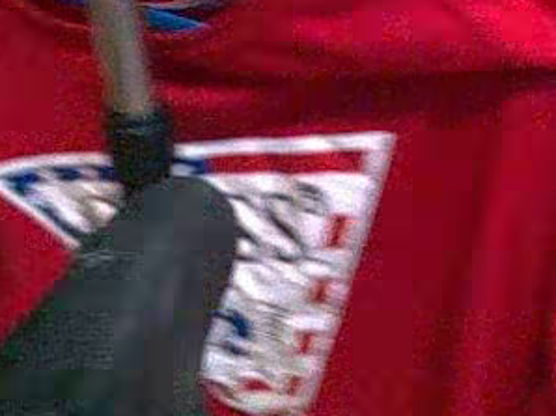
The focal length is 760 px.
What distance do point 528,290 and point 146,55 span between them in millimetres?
189

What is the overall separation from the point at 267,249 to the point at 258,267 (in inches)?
0.63

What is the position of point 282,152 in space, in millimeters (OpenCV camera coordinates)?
(2, -25, 340)

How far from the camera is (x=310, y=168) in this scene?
339 millimetres

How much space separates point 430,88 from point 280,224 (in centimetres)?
11.5

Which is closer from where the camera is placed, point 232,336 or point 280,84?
point 280,84

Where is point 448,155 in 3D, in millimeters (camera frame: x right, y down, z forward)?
(69, -21, 301)

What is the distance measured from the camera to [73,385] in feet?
0.212

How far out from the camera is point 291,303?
0.408 meters

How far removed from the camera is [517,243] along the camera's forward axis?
30.6cm

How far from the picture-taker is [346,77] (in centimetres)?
29.7

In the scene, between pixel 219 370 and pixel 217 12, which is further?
pixel 219 370

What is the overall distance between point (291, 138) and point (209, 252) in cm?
24.5

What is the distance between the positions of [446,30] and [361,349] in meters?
0.198

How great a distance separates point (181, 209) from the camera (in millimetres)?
90

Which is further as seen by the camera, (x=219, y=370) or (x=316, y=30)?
(x=219, y=370)

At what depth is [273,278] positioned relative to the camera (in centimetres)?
39.9

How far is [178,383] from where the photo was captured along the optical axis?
81 millimetres

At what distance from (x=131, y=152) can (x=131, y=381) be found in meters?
0.275

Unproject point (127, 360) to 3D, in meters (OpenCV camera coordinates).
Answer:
(-0.013, 0.013, 0.068)

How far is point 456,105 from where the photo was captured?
28.5 centimetres
